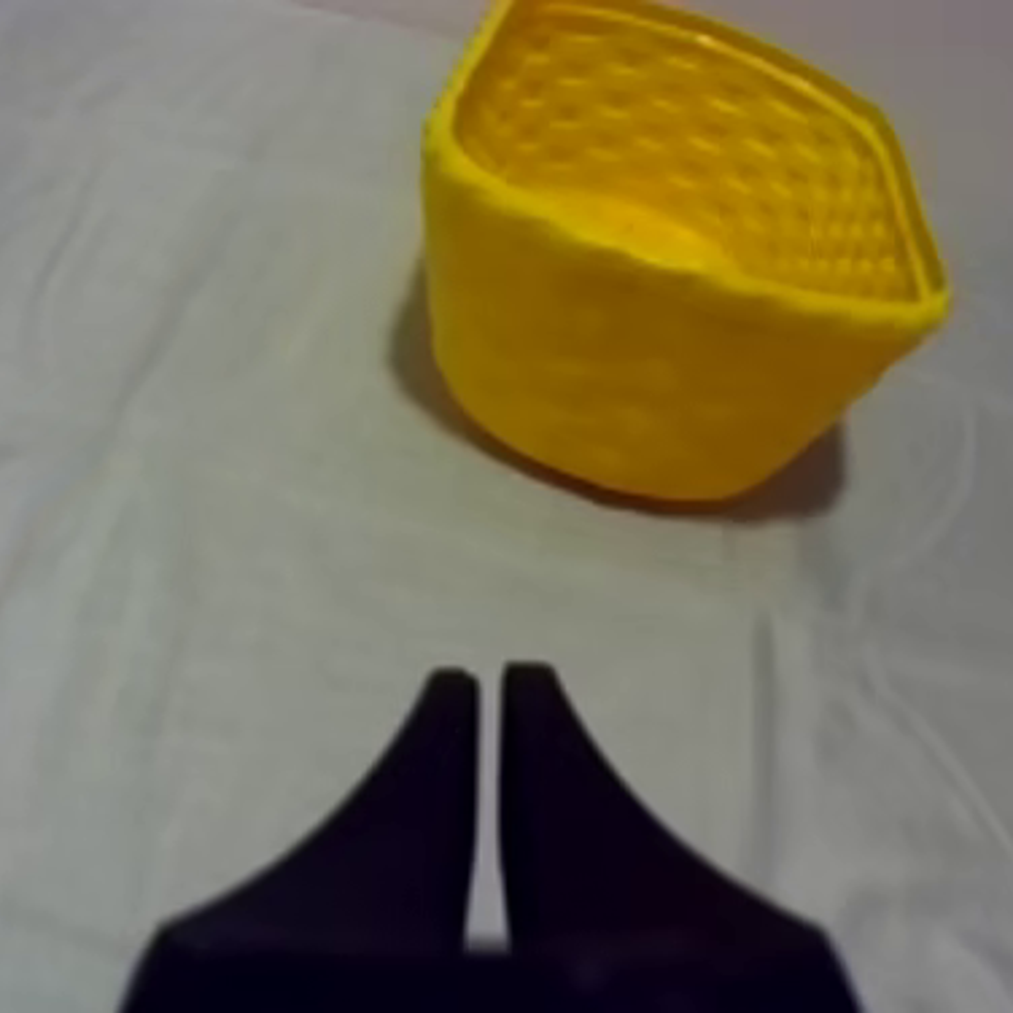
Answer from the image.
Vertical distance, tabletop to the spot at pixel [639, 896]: 0.183 meters
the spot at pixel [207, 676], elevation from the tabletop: 0.000 meters
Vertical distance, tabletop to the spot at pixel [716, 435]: 0.044 meters
